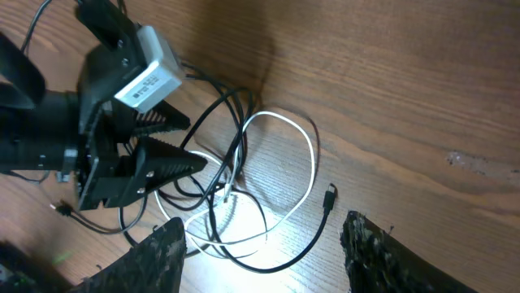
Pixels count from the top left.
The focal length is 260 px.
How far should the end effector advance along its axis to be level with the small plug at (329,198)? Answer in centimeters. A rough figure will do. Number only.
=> 18
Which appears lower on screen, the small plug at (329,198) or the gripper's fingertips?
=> the gripper's fingertips
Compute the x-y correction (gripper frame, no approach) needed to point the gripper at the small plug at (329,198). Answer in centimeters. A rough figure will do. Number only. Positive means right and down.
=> 8, 11
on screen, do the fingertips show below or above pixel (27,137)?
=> below
